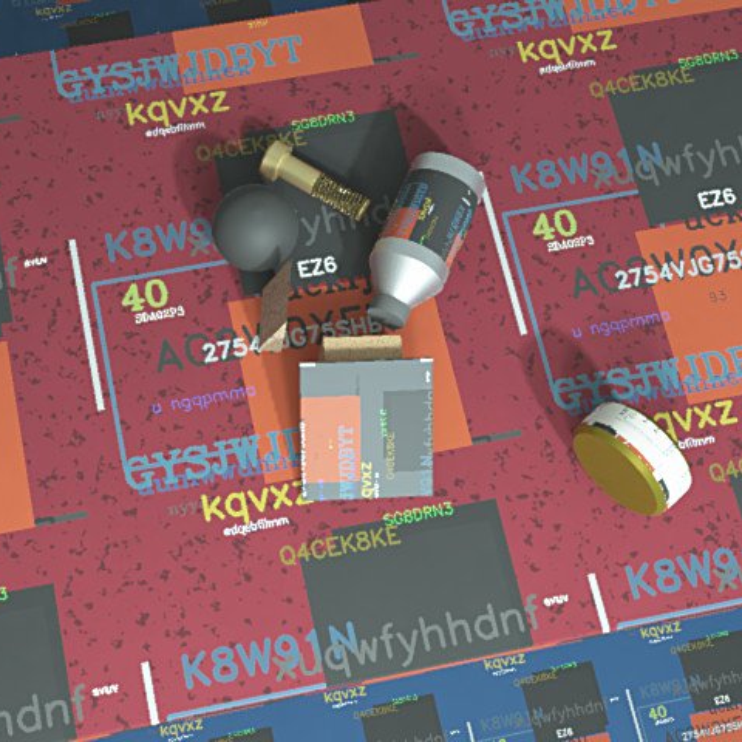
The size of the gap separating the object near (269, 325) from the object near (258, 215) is 8 mm.
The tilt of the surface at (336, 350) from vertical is 90°.
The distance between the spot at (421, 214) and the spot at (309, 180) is 98 mm.
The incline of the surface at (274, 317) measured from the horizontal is 75°.
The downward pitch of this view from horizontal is 71°.
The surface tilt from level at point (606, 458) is 90°.
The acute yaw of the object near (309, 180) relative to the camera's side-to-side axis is 30°.
